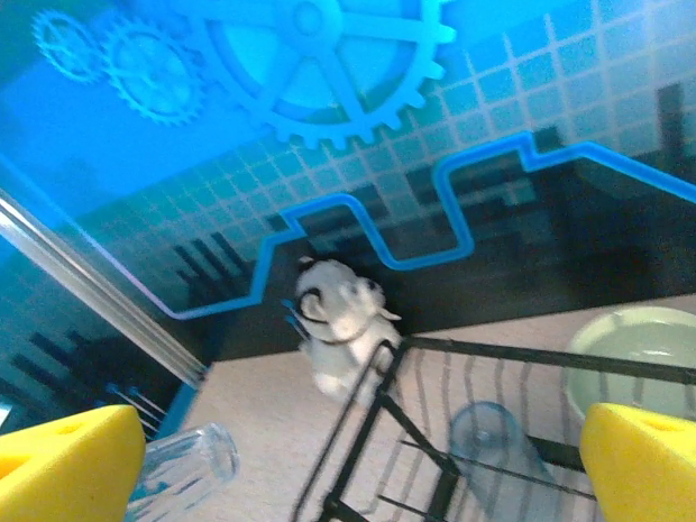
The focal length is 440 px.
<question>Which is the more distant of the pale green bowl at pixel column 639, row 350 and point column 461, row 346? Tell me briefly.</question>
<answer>The pale green bowl at pixel column 639, row 350.</answer>
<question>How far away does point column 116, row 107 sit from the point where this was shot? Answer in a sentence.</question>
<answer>The depth is 55.6 cm.</answer>
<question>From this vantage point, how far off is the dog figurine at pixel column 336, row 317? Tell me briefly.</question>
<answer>Looks like 58.3 cm.</answer>
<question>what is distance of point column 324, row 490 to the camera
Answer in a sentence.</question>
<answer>The depth is 60.7 cm.</answer>
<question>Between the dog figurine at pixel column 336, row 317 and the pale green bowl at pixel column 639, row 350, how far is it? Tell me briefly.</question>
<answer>Roughly 35.7 cm in a straight line.</answer>
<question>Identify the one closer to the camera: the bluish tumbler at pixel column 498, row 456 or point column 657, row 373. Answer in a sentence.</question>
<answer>Point column 657, row 373 is closest.</answer>
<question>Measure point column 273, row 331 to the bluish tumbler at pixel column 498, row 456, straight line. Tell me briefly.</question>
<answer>About 52.4 cm, straight-line.</answer>
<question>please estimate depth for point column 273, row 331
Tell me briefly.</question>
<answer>Somewhere near 82.1 cm.</answer>
